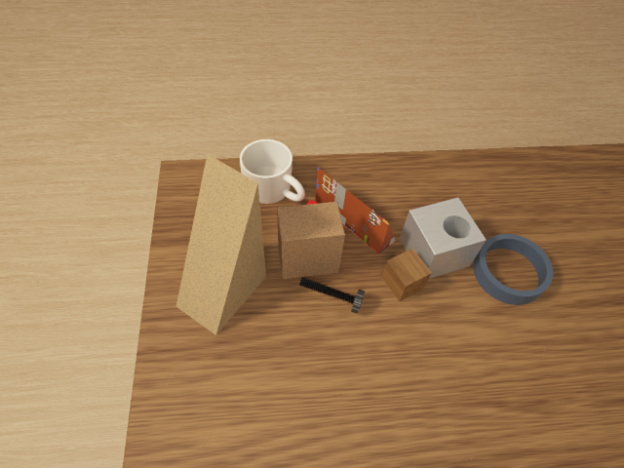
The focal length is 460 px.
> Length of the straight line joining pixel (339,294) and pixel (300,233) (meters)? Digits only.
0.095
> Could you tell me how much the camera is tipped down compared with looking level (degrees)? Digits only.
56
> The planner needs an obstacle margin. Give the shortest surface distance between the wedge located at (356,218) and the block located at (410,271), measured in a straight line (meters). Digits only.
0.030
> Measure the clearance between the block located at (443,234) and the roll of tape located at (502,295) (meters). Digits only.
0.005
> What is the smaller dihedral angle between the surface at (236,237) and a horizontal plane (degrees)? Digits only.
63
